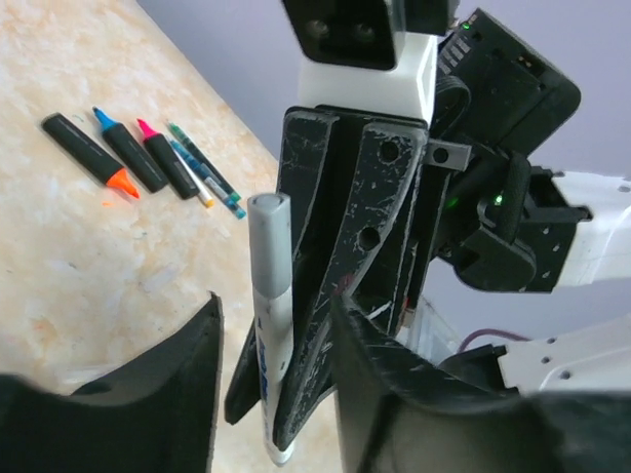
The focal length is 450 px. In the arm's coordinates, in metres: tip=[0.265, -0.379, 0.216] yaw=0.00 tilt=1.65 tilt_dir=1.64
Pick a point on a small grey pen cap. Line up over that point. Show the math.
Small grey pen cap: at (270, 240)
Where the gripper would land: (58, 470)
Error right in the image ≈ -0.022 m (measured parallel to the ground, though from here the point appears right of the landing spot)
Error up in the image ≈ -0.003 m
Image right, in the arm's axes = (cos(yaw), sin(yaw)) = (cos(0.00), sin(0.00)) = (1.000, 0.000)
Image up, in the arm's axes = (-sin(yaw), cos(yaw)) = (0.000, 1.000)
Move = error right × image right + error up × image up = -0.022 × (1.000, 0.000) + (-0.003) × (0.000, 1.000) = (-0.022, -0.003) m
New position = tip + move = (0.265, -0.379) + (-0.022, -0.003) = (0.243, -0.382) m
Length of the move = √((-0.022)² + (-0.003)²) = 0.022 m
Lined up already (within 0.02 m)? 0.022 ≥ 0.02, so no
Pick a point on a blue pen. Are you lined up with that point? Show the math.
Blue pen: at (194, 164)
Where the gripper would land: (58, 470)
Error right in the image ≈ 0.027 m
Error up in the image ≈ 0.324 m
Image right, in the arm's axes = (cos(yaw), sin(yaw)) = (cos(0.00), sin(0.00)) = (1.000, 0.000)
Image up, in the arm's axes = (-sin(yaw), cos(yaw)) = (0.000, 1.000)
Move = error right × image right + error up × image up = 0.027 × (1.000, 0.000) + 0.324 × (0.000, 1.000) = (0.027, 0.324) m
New position = tip + move = (0.265, -0.379) + (0.027, 0.324) = (0.292, -0.055) m
Length of the move = √(0.027² + 0.324²) = 0.325 m
Lined up (within 0.02 m)? 0.325 ≥ 0.02, so no
